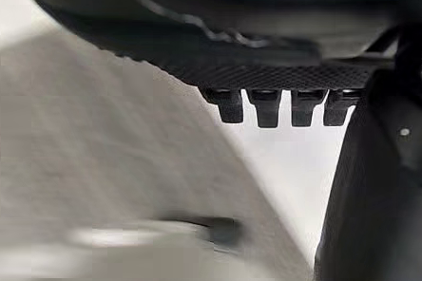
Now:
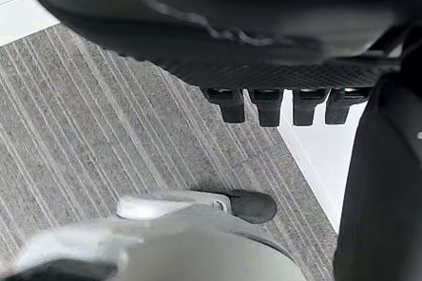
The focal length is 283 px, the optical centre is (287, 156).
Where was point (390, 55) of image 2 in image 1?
on the gripper
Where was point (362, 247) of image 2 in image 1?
on the gripper
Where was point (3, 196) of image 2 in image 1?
out of view
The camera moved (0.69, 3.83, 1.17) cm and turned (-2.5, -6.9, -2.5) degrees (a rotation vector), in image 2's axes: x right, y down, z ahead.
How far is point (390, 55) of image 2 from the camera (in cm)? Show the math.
Match in image 1: it moves with the camera, so can't triangulate
Estimated depth ≈ 6.0 cm
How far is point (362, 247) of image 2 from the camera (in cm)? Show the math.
Match in image 1: it moves with the camera, so can't triangulate
Estimated depth ≈ 6.2 cm
